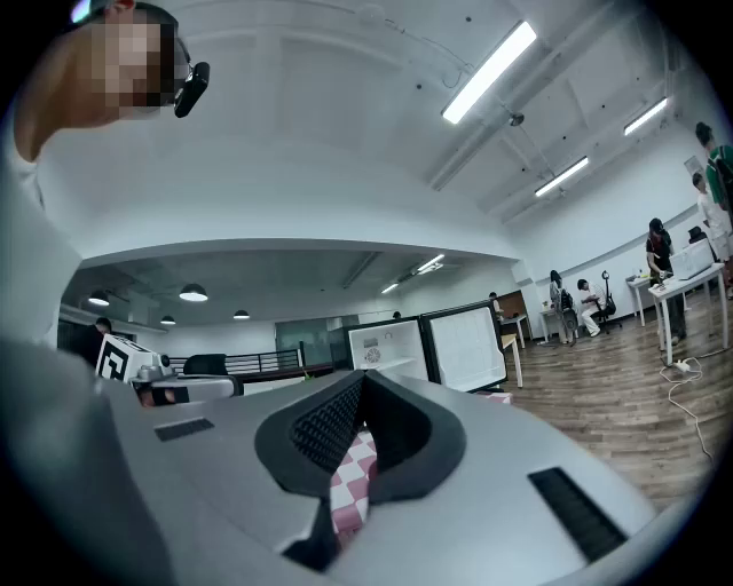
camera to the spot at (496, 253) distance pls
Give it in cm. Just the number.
301
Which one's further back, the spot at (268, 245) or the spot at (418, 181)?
spot at (418, 181)
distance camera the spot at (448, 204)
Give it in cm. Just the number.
276
